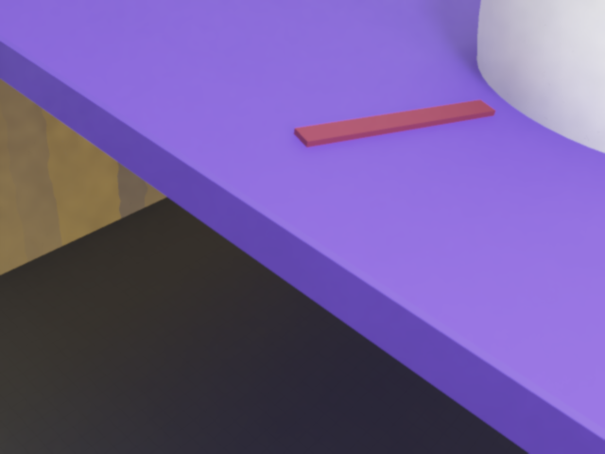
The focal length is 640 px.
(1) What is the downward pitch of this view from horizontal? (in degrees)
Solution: 38 deg.
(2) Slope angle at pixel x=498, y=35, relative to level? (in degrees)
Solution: 81 deg.
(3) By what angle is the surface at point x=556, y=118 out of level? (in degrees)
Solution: 74 deg.
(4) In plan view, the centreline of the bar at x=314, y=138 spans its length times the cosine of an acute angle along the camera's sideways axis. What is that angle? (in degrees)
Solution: 29 deg.
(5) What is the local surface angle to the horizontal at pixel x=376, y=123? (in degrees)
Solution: 0 deg.
